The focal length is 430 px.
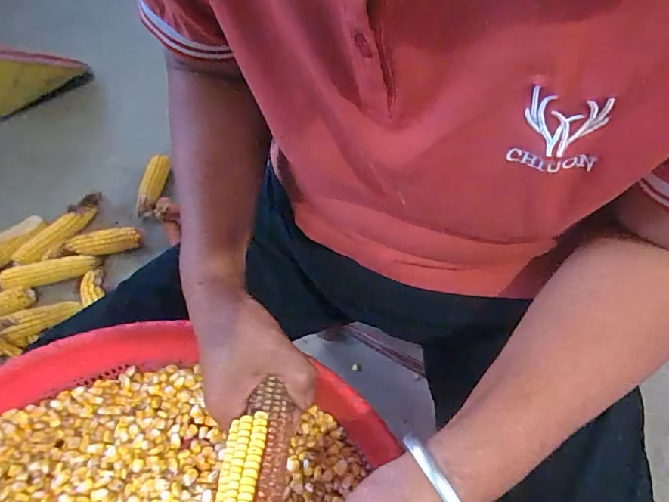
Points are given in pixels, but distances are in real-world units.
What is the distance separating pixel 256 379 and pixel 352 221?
0.136m

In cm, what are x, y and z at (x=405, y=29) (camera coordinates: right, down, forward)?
(3.0, -9.3, 18.2)

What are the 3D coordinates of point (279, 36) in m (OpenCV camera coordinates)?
(-0.030, -0.117, 0.240)

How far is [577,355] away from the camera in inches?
9.39

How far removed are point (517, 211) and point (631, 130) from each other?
0.081 metres

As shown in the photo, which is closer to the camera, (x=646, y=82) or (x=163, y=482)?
(x=646, y=82)

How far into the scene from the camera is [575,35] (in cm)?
16.0

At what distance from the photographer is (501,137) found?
0.207 metres

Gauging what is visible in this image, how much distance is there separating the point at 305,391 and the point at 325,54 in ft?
0.725

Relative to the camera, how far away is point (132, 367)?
1.321 ft

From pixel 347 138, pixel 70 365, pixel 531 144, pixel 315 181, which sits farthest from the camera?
pixel 70 365

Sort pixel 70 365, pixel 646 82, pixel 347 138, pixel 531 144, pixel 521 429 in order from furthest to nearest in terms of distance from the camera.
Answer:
pixel 70 365 > pixel 347 138 > pixel 521 429 > pixel 531 144 > pixel 646 82

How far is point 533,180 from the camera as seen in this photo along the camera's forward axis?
0.723ft

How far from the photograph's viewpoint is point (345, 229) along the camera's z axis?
1.141 ft

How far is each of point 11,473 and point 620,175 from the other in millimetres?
473

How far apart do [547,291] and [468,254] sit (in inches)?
2.34

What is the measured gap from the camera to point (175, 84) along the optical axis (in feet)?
1.225

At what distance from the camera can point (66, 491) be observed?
13.65 inches

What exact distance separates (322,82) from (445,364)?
0.956 ft

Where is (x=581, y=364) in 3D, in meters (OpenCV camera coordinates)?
(0.139, 0.063, 0.237)

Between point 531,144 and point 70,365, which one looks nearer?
point 531,144

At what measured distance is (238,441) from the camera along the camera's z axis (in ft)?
0.924

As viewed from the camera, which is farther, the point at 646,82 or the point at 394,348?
the point at 394,348
